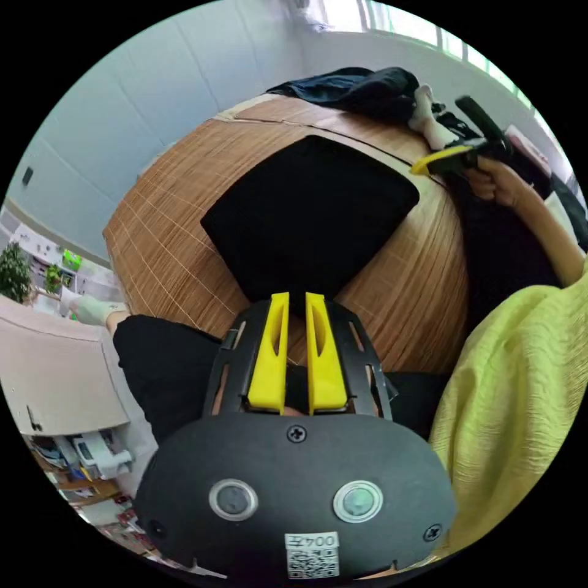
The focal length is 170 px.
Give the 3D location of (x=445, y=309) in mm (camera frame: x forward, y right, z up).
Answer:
(276, 306, -20)

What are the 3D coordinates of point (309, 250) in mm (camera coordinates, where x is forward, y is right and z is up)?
(271, 21, 78)

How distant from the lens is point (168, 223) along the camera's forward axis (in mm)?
416

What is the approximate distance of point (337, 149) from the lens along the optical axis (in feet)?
0.973

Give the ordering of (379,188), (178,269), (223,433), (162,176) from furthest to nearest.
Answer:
(162,176)
(178,269)
(379,188)
(223,433)

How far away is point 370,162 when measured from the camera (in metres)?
0.280

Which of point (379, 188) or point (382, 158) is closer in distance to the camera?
point (379, 188)

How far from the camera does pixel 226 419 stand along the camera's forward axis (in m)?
0.047

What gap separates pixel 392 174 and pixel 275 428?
1.399ft

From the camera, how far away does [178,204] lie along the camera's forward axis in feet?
1.416

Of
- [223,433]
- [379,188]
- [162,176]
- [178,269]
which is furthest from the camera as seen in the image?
[162,176]

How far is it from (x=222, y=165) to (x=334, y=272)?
543 millimetres

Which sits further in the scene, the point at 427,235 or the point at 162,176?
the point at 162,176

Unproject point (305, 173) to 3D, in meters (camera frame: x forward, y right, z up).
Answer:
(0.292, 0.017, 0.252)

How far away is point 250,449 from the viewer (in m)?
0.040

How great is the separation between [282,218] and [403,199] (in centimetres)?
23.8

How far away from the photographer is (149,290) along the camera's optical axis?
1.208 ft

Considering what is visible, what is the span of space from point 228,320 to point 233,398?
282 mm

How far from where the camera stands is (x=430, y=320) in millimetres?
278

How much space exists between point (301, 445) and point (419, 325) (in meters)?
0.333

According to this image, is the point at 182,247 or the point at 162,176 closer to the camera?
the point at 182,247

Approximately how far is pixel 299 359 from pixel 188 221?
0.461m

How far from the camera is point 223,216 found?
294 mm
